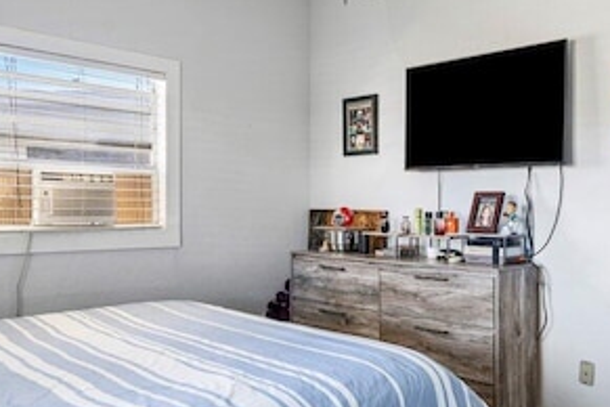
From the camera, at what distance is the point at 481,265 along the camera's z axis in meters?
3.10

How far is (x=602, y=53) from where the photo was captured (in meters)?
2.92

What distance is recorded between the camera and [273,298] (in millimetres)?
4590

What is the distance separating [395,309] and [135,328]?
1331 mm

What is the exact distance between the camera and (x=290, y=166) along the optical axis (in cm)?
467

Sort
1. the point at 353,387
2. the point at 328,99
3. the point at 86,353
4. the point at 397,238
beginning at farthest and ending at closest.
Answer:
the point at 328,99, the point at 397,238, the point at 86,353, the point at 353,387

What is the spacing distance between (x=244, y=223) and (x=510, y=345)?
2.10 m

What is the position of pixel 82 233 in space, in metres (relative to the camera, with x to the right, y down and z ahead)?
(-1.22, 0.17, 3.98)

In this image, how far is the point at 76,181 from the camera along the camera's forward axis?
3.98 m

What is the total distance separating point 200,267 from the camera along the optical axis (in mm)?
4334

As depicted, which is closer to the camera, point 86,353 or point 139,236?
point 86,353

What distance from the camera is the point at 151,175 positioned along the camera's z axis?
423 centimetres

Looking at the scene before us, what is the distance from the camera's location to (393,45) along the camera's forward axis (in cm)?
406

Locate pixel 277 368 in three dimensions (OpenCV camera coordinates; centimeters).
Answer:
(-7, 51, 204)

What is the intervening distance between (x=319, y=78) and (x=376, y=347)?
2810mm

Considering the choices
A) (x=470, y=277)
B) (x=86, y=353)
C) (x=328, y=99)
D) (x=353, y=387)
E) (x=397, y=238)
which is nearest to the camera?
(x=353, y=387)

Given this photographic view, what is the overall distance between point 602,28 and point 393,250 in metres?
1.79

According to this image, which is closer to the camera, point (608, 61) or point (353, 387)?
point (353, 387)

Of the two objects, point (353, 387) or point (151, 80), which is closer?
point (353, 387)

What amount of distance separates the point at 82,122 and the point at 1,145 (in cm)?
42

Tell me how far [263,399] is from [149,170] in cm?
270

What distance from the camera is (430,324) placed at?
325 centimetres

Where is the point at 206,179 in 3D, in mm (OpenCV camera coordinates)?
(-601, -157, 4345)
